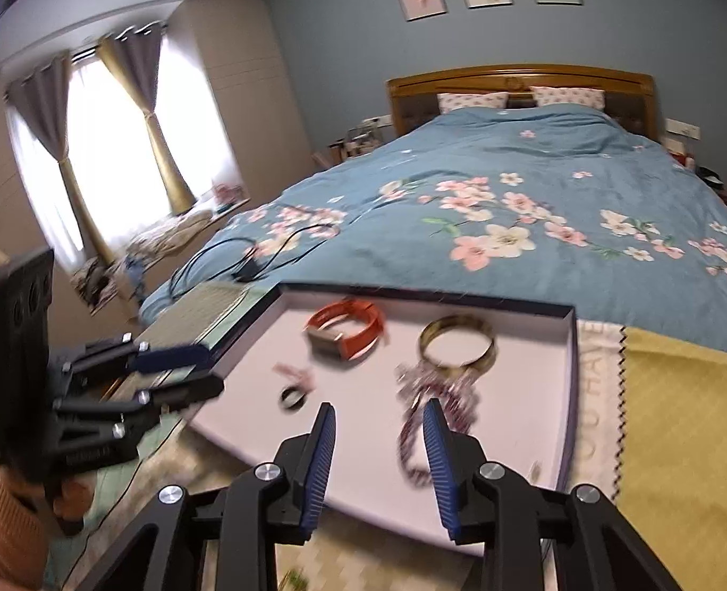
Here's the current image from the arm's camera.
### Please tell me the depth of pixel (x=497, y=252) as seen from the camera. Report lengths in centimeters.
~46 centimetres

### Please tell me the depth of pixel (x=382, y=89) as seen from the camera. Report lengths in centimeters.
~211 centimetres

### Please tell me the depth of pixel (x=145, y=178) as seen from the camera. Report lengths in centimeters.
~198 centimetres

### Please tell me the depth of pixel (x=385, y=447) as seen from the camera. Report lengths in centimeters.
~19 centimetres

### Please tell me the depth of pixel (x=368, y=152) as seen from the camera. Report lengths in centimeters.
~233 centimetres

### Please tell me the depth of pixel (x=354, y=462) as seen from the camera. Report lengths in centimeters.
~19 centimetres

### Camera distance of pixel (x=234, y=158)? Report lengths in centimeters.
~220 centimetres

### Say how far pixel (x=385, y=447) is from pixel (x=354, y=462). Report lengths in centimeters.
~2 centimetres

